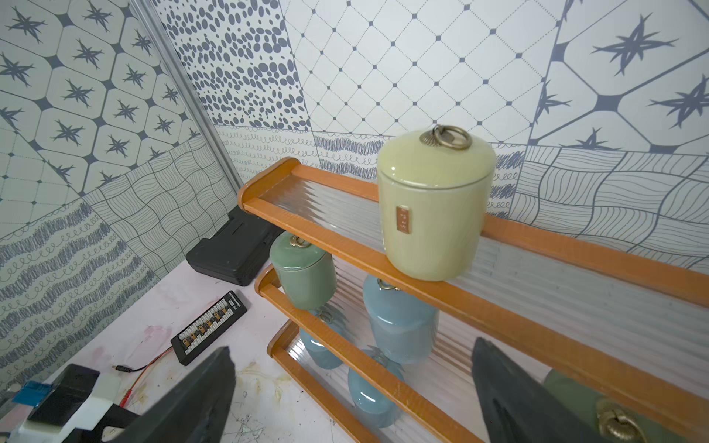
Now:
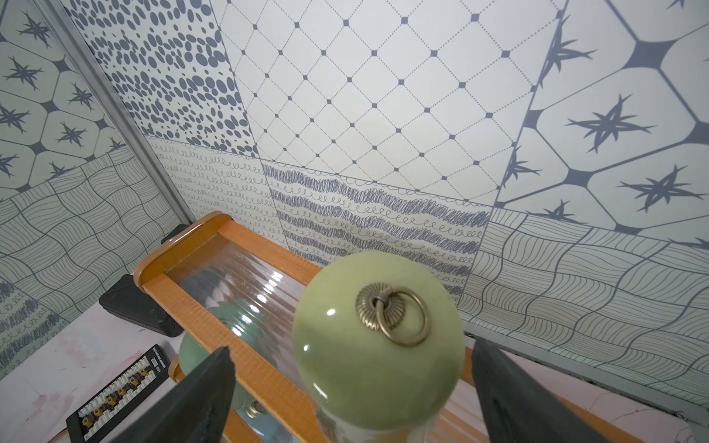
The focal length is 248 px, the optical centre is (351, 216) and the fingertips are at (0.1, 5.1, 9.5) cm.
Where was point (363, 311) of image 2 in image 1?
[426, 137]
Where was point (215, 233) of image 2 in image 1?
[289, 173]
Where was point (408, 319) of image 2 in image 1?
[456, 140]
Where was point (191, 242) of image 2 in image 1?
[273, 178]
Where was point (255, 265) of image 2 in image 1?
[324, 192]
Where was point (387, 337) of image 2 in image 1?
[443, 146]
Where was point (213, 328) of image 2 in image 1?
[302, 223]
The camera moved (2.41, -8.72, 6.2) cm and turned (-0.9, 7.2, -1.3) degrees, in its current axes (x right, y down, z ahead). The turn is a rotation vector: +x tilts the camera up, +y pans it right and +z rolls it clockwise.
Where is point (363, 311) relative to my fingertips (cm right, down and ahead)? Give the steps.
Match in image 1: (426, 137)
Lens distortion: small, but non-square pixels can throw off triangulation
Estimated depth ≈ 10.8 cm
Right of the camera ≈ 0.5 cm
Down from the camera ≈ 3.9 cm
Offset = (right, down, depth) - fingertips = (0.5, 3.9, 10.8) - (0.1, 5.1, 9.5) = (0.4, -1.2, 1.3) cm
Between the fingers? no
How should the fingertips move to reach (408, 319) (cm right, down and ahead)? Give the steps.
Match in image 1: (456, 140)
Lens distortion: small, but non-square pixels can throw off triangulation
Estimated depth ≈ 10.5 cm
Right of the camera ≈ 2.4 cm
Down from the camera ≈ 4.0 cm
Offset = (right, down, depth) - fingertips = (2.4, 4.0, 10.5) - (0.1, 5.1, 9.5) = (2.3, -1.1, 1.0) cm
Between the fingers? maybe
